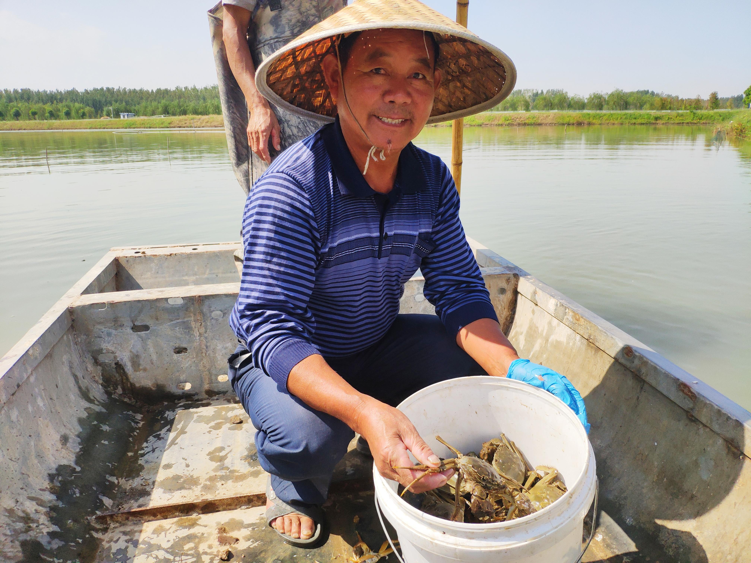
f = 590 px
[INFO] breadth of the flip flop sandal: 0.087 m
